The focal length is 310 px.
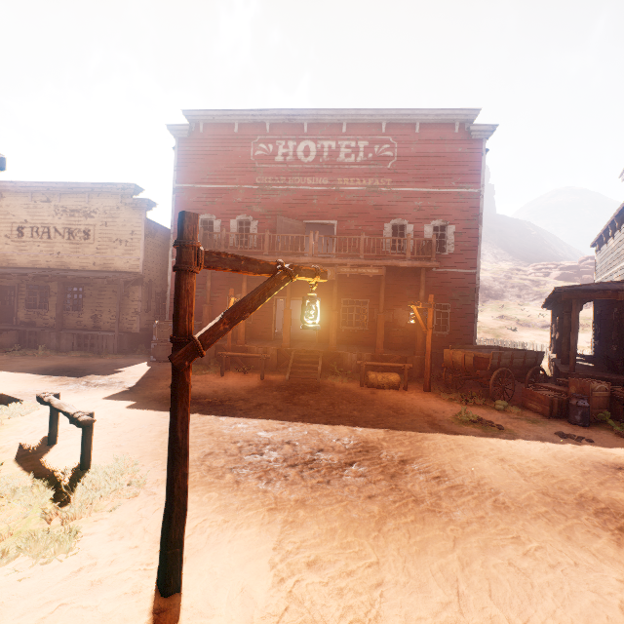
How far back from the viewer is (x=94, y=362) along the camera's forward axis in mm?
13109

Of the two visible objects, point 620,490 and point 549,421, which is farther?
point 549,421

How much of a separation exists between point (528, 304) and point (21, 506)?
177 ft

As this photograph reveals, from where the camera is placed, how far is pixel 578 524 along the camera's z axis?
13.3ft

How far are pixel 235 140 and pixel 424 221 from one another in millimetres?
10783

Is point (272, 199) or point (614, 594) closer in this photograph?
point (614, 594)

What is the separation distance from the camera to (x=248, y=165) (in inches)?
650

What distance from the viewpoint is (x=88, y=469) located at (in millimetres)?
4625

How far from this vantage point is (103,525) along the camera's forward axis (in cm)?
358

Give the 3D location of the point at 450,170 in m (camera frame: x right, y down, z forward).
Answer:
(6.96, -7.11, 15.64)

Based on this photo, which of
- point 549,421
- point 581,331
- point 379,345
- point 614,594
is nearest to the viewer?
point 614,594

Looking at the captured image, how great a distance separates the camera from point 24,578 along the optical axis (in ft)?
9.29

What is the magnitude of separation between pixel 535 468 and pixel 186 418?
6061 millimetres

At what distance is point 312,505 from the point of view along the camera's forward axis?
4156mm

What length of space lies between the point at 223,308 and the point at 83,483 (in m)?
12.6

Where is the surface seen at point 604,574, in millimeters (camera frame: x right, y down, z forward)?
(3050, 2735, 3248)

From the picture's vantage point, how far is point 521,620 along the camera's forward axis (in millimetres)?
2686

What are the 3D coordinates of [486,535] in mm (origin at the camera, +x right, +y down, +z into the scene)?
(2077, 2670, 3723)

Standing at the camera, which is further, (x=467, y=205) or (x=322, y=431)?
(x=467, y=205)

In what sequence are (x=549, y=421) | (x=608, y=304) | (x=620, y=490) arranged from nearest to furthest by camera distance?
(x=620, y=490), (x=549, y=421), (x=608, y=304)

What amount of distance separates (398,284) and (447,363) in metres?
6.13

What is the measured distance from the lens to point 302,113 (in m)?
16.0

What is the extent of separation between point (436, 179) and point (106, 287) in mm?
18258
